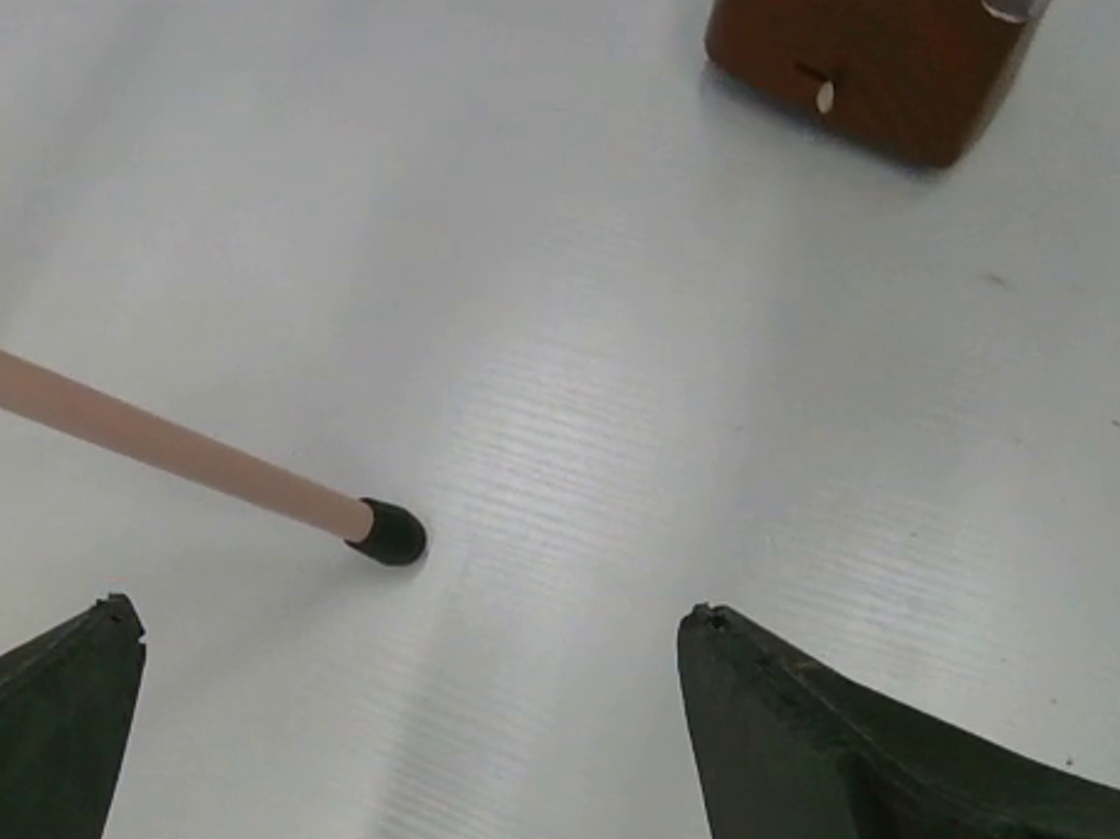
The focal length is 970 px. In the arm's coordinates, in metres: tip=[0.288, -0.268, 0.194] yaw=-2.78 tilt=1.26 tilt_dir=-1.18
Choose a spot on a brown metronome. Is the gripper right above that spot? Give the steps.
Brown metronome: at (873, 16)
Where the gripper would land: (484, 771)
Gap right in the picture ≈ 0.144 m
Gap up in the picture ≈ 0.245 m
Picture right, in the arm's axes = (cos(yaw), sin(yaw)) = (cos(-2.78), sin(-2.78)) = (-0.935, -0.354)
Picture up, in the arm's axes = (-sin(yaw), cos(yaw)) = (0.354, -0.935)
Move = gap right × picture right + gap up × picture up = 0.144 × (-0.935, -0.354) + 0.245 × (0.354, -0.935) = (-0.048, -0.280) m
Goal = tip + move = (0.288, -0.268) + (-0.048, -0.280) = (0.240, -0.548) m
Distance to move = √((-0.048)² + (-0.280)²) = 0.284 m
Lined up (within 0.02 m)? 0.284 ≥ 0.02, so no
